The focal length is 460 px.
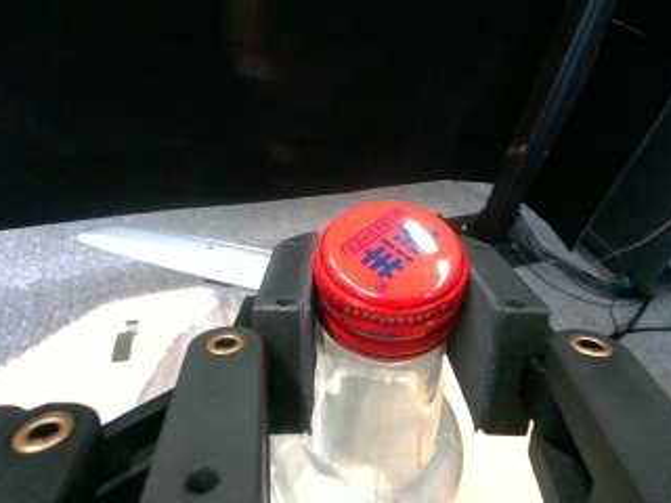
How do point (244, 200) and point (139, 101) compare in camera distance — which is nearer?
point (139, 101)

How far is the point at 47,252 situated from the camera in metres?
1.49

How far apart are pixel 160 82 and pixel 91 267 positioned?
2.235ft

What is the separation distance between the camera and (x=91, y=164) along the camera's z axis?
122.8cm

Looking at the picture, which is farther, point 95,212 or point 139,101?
point 95,212

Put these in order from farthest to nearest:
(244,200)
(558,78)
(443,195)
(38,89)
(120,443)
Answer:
(443,195), (244,200), (558,78), (38,89), (120,443)

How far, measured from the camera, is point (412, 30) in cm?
121.1

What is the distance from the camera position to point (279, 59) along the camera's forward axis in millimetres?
1168

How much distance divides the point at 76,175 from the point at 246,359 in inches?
54.37

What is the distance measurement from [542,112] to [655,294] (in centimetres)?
77.5

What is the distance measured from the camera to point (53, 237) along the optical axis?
154.5 cm

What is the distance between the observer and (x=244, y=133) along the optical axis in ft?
4.26

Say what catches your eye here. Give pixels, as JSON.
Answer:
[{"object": "red cap", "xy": [391, 260]}]

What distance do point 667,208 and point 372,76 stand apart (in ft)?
3.08

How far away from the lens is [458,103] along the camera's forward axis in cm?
142.8

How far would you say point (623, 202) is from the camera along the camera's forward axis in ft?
4.73

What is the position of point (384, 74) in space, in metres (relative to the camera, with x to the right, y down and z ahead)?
(0.139, -0.501, 1.286)

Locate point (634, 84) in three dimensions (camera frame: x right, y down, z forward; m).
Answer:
(0.765, -0.428, 1.160)
